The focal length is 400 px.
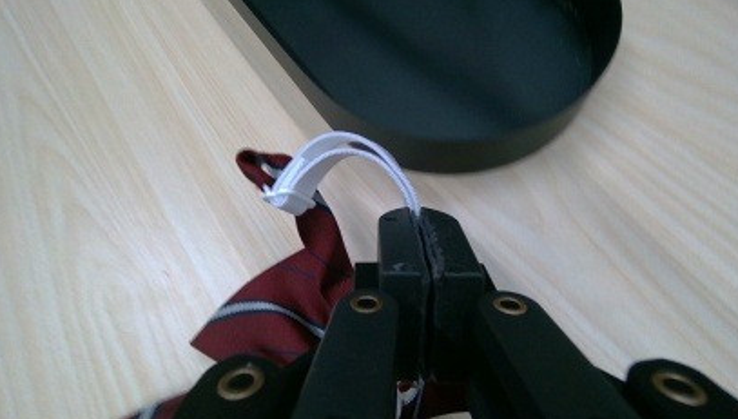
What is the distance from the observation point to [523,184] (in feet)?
0.585

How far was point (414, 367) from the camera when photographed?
0.251 feet

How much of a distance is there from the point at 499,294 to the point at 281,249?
0.120 meters

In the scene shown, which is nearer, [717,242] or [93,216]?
[717,242]

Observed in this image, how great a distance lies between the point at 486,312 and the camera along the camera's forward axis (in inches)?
2.66

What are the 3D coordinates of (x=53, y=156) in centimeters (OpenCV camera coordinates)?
(-16.3, -2.7, 20.5)

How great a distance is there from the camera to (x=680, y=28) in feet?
0.679

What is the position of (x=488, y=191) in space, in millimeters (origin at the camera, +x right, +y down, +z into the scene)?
(54, -8, 178)

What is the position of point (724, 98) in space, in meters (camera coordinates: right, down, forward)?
(0.173, -0.054, 0.188)

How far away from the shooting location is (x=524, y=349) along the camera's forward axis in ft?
0.190

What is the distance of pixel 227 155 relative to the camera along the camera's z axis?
0.646ft

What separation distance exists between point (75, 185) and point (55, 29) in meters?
0.120

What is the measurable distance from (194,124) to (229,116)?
0.018 meters

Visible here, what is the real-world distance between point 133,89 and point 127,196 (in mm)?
68

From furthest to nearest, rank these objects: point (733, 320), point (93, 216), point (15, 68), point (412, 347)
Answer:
point (15, 68) > point (93, 216) > point (733, 320) > point (412, 347)

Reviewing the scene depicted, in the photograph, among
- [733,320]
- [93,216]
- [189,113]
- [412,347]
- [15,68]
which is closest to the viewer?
[412,347]

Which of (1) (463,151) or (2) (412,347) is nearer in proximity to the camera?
(2) (412,347)

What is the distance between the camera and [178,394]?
154mm

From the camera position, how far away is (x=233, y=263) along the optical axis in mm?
174

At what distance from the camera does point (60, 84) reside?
0.740ft

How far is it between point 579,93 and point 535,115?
2.6 centimetres

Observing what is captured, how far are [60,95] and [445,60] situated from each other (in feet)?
0.702

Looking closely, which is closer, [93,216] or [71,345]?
[71,345]
